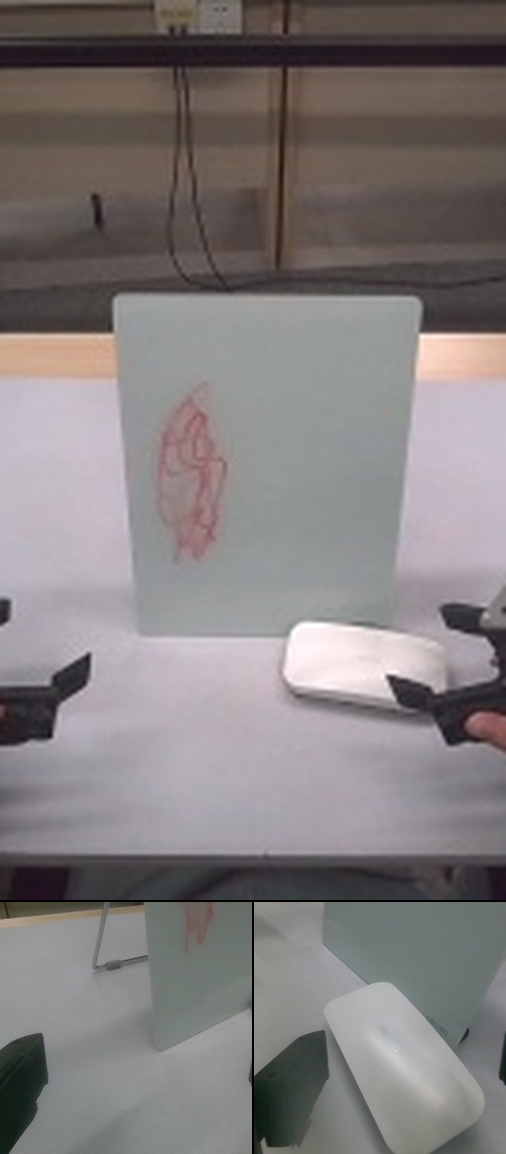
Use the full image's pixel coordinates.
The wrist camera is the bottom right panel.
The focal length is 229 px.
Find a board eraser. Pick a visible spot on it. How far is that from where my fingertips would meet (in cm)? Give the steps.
Where the fingertips would meet: at (412, 1041), depth ≈ 11.2 cm
Board eraser: at (400, 1064), depth ≈ 13.2 cm
Forward = object depth - fingertip depth = 13.2 - 11.2 = 2.0 cm
Right of the fingertips ≈ -0.5 cm
Down from the fingertips ≈ 1.5 cm
Total distance = √(forward² + right² + down²) = √(2.0² + (-0.5)² + 1.5²) = 2.5 cm
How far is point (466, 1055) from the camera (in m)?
0.17
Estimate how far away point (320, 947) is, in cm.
27.5
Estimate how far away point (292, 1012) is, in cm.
20.9
